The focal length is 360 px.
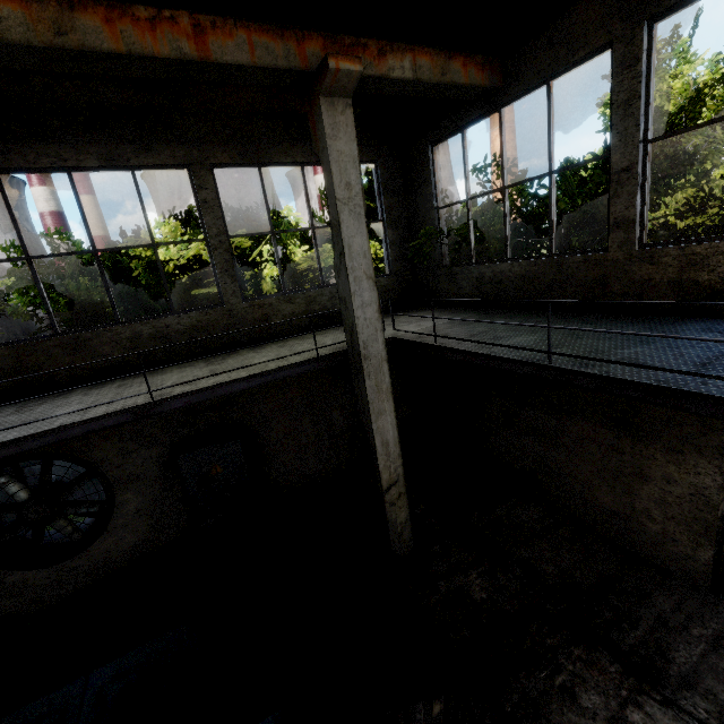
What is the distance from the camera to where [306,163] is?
774 centimetres

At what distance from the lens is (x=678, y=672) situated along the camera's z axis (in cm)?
443

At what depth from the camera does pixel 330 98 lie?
477 centimetres

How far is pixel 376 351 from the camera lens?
5.72 meters

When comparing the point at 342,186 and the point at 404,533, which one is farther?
the point at 404,533

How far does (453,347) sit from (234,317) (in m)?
4.66

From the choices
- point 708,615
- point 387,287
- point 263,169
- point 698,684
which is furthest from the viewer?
point 263,169

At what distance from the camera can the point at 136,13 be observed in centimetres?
372

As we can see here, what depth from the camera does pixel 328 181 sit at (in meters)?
5.07

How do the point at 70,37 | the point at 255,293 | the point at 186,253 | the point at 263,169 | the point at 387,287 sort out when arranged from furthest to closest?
1. the point at 263,169
2. the point at 255,293
3. the point at 186,253
4. the point at 387,287
5. the point at 70,37

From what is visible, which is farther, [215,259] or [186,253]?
[186,253]

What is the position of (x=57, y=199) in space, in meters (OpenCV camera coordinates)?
(-52.98, -28.21, 62.91)

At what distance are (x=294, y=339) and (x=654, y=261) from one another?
19.9ft

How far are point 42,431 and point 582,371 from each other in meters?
6.01

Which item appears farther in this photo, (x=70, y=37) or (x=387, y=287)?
(x=387, y=287)

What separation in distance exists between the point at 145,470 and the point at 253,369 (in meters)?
3.63

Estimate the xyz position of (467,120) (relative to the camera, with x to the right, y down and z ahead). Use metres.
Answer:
(2.00, -4.56, 6.83)

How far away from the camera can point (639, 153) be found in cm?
469

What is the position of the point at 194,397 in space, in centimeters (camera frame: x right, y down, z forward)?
(-238, 51, 513)

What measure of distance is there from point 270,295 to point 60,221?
7839 cm

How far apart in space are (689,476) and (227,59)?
26.5 ft

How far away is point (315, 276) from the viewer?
12070mm

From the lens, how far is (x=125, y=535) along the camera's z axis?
7.17 m
